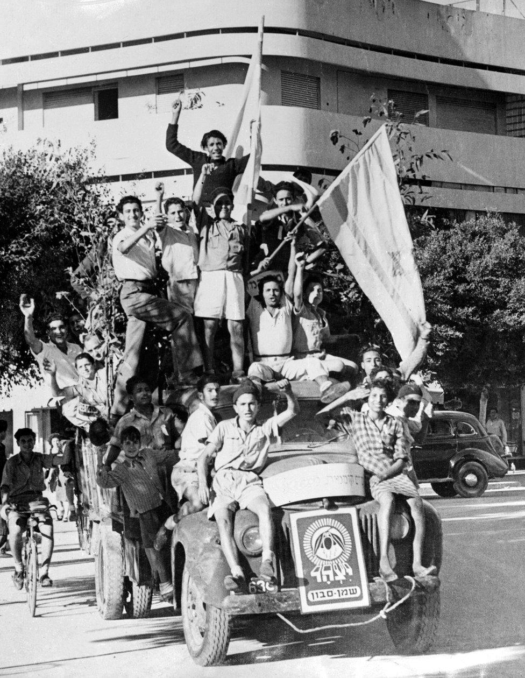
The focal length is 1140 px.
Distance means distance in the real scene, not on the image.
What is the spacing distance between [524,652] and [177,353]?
339 cm

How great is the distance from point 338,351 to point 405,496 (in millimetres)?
2270

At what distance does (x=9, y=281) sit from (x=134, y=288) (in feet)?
35.7

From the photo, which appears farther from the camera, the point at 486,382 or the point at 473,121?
the point at 473,121

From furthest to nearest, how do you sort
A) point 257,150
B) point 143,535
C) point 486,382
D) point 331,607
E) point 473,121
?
point 473,121 → point 486,382 → point 257,150 → point 143,535 → point 331,607

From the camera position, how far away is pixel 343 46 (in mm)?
28188

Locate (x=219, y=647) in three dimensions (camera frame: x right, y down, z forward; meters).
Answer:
(-0.27, 1.94, 7.16)

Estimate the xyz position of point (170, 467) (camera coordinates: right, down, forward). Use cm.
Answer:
(-69, 96, 852)

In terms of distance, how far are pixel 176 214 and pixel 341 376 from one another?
1963 millimetres

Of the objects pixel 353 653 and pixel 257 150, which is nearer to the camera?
pixel 353 653

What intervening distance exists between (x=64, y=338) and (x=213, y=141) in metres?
2.40

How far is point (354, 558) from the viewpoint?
23.4 feet

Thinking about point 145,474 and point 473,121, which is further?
point 473,121

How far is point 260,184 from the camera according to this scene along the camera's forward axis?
35.3ft

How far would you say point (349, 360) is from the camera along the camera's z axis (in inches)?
372

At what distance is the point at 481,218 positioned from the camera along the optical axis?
26609mm

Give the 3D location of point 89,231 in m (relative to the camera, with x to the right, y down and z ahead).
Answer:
(-2.19, -1.35, 14.38)

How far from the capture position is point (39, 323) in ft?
55.7

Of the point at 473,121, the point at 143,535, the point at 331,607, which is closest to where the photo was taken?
the point at 331,607

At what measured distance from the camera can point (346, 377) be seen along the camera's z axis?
9.09 meters

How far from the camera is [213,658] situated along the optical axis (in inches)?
283

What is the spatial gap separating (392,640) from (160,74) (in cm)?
2021

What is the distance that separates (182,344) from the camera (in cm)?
897
